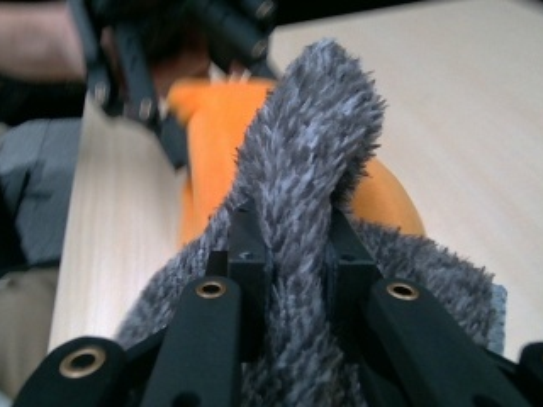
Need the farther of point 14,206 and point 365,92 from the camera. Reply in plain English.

Point 14,206 is deeper.

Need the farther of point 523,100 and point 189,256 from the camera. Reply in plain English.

Point 523,100 is deeper.

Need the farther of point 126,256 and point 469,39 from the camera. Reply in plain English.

Point 469,39 is deeper.

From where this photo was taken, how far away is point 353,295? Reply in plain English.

I'd say 2.9 inches.

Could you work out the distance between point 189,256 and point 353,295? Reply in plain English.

The distance is about 1.7 inches.

